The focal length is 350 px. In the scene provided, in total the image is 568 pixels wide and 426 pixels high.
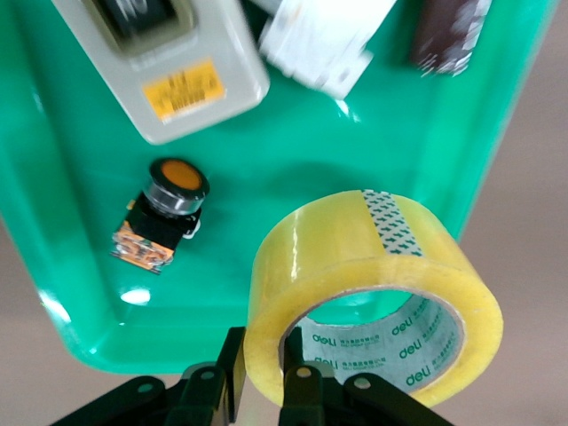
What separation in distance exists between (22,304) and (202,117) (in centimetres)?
24.0

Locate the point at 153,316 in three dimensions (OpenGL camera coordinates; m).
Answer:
(-0.110, -0.082, -0.281)

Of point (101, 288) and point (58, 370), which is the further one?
point (58, 370)

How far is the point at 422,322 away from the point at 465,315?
0.146 feet

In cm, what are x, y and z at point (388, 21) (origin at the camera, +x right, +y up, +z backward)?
(5.0, 9.6, -16.8)

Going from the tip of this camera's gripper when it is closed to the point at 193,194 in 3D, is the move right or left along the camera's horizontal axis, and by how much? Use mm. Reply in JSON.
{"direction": "left", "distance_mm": 42}

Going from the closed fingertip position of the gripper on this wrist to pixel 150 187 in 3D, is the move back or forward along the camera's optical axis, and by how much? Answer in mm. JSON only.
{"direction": "forward", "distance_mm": 22}

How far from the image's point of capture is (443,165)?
20.4 cm

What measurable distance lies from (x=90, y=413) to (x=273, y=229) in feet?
0.311

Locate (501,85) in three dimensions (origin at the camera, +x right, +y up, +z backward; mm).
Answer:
(102, 62, -162)

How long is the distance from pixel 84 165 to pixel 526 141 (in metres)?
0.271

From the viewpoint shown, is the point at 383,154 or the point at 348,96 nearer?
the point at 348,96

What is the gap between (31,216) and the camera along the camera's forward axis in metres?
0.192

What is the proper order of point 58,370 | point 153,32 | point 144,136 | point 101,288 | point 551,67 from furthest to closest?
point 58,370
point 101,288
point 551,67
point 144,136
point 153,32

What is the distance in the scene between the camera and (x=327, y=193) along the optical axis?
223mm

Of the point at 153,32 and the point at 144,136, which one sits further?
the point at 144,136

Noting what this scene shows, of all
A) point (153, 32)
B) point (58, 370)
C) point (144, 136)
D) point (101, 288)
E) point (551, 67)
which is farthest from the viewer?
point (58, 370)

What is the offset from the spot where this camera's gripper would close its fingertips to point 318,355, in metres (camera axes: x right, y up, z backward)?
(0.027, -0.013, -0.021)

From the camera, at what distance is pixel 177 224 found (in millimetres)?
201

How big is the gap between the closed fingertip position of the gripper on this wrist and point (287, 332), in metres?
0.034

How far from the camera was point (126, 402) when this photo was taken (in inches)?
4.02

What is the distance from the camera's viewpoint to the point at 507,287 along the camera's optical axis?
28.5 cm

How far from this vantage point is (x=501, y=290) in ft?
0.943

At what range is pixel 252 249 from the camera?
0.810 feet

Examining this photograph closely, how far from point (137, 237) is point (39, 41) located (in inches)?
4.27

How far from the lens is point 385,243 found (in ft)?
0.406

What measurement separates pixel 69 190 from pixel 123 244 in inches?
1.92
